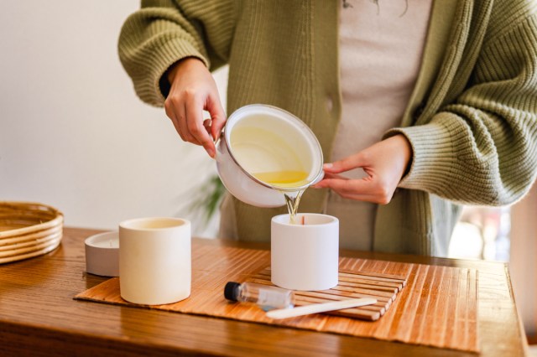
What's the real length of the bamboo placemat, longest dimension, in cm? No need to be exact. Return JSON.
Answer:
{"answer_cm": 43}
What's the grasp width for the white ceramic candle jar at (x=154, y=260), in cm? No need to be exact. Return JSON.
Answer:
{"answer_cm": 8}
Determine the length of the small glass bottle. Use cm. No need to be exact. Return JSON.
Answer:
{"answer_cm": 8}
How wide is the small glass bottle, for grasping purposes, in cm? No need to be exact. Return JSON.
Answer:
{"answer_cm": 2}
how far away is the white ceramic candle jar at (x=154, y=260) from the camera in this shot
Use cm. No need to be exact. Return JSON.
Answer:
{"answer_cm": 87}
